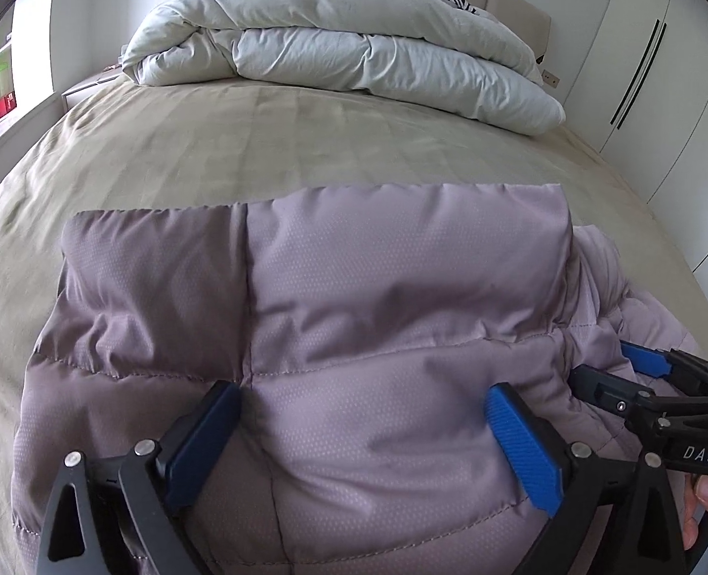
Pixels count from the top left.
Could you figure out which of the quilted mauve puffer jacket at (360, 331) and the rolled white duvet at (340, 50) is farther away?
The rolled white duvet
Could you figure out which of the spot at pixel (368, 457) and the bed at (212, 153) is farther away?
The bed at (212, 153)
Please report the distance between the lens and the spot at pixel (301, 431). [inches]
Approximately 3.8 in
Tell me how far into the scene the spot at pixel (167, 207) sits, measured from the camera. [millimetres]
Approximately 204 mm
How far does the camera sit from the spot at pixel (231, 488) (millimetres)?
Approximately 78 mm
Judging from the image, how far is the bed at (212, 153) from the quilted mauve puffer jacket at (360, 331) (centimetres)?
Approximately 25.8 cm
